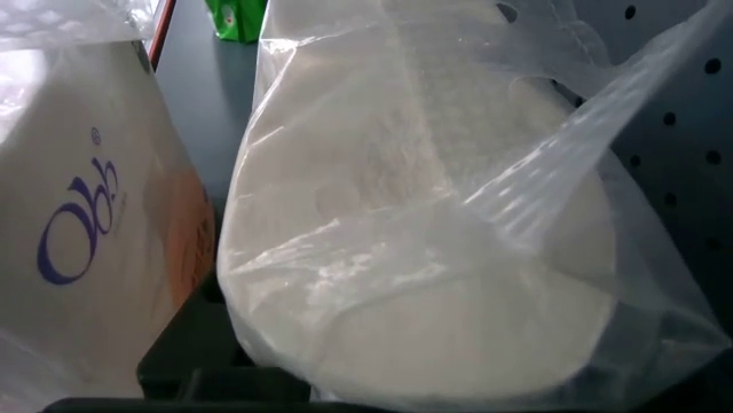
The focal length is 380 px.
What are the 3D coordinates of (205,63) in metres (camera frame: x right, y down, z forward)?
(-0.164, -0.153, 0.401)

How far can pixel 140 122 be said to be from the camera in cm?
14.8

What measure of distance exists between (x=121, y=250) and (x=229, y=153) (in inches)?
7.63

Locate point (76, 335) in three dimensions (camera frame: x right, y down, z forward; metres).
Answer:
(-0.081, 0.037, 0.109)

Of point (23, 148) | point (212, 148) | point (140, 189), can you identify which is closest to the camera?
point (23, 148)

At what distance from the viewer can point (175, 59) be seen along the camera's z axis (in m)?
0.41

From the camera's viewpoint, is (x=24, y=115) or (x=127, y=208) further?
(x=127, y=208)

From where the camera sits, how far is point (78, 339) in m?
0.11

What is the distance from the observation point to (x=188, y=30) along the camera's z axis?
450 mm

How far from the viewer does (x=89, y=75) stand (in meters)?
0.11

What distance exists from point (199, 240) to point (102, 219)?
0.10m

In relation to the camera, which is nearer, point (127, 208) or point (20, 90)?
point (20, 90)

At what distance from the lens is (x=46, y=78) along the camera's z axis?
0.10 m

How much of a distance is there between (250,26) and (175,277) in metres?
0.34

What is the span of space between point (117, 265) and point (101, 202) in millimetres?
23

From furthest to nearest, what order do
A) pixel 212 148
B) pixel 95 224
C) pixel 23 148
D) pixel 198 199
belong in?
pixel 212 148
pixel 198 199
pixel 95 224
pixel 23 148

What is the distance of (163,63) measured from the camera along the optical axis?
39.7 cm

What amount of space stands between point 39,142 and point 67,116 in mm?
14

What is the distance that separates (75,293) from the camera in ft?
0.35

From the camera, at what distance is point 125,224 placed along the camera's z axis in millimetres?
131

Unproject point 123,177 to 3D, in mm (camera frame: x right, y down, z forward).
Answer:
(-81, -10, 130)

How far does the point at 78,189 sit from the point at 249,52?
364 mm
